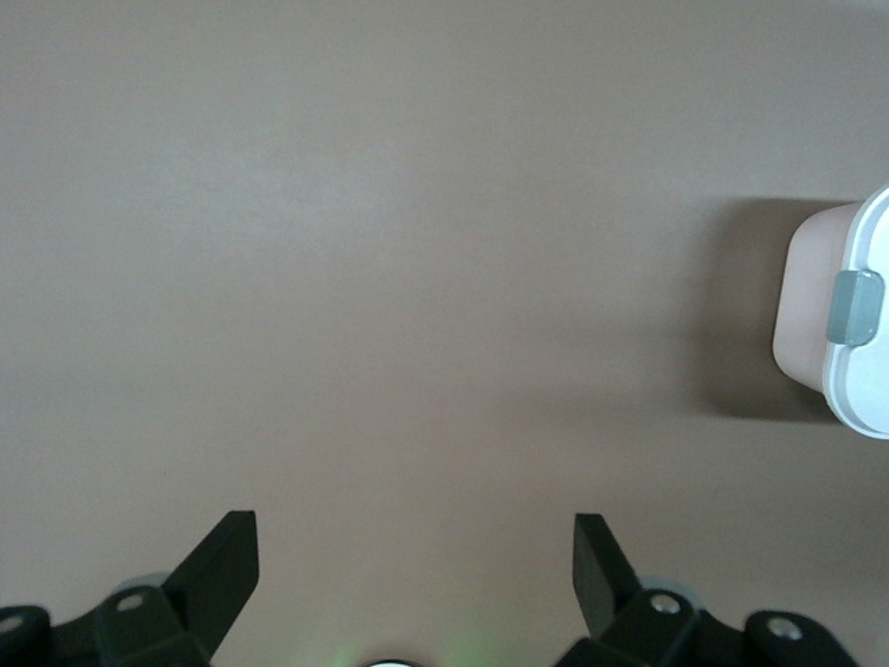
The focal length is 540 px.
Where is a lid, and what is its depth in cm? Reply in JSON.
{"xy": [856, 364], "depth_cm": 47.6}
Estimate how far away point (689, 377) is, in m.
0.635
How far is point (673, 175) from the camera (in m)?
0.600
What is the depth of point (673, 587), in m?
0.677
